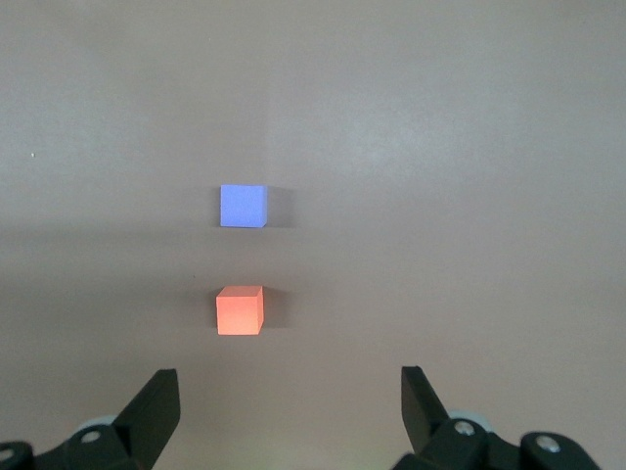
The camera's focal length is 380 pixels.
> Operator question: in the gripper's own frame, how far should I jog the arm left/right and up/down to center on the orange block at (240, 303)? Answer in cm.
Left: 9.9 cm and down: 8.7 cm.
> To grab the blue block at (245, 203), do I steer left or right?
Left.
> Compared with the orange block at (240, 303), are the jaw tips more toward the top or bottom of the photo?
Bottom.
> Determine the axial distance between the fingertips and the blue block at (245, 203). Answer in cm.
About 39.0 cm.
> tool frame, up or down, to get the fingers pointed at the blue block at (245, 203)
Up.
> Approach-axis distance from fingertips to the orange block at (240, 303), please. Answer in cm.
About 39.9 cm.
